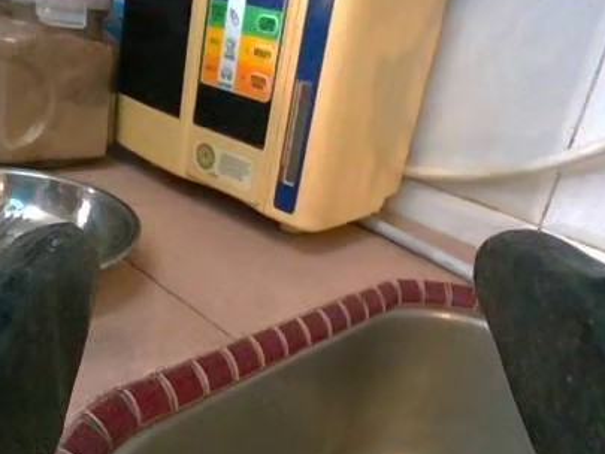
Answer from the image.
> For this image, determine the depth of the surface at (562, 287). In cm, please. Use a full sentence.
Relative to the camera, the surface at (562, 287) sits at a depth of 8.2 centimeters.
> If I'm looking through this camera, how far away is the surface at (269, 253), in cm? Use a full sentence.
The range from the camera to the surface at (269, 253) is 41.4 centimeters.
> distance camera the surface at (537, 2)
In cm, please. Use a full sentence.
The surface at (537, 2) appears at a camera distance of 44.9 centimeters.
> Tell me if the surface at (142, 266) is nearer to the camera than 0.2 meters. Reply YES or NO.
NO
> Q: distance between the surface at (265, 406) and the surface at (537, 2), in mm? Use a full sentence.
The actual distance between the surface at (265, 406) and the surface at (537, 2) is close to 349 millimeters.
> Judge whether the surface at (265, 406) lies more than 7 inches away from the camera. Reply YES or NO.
YES
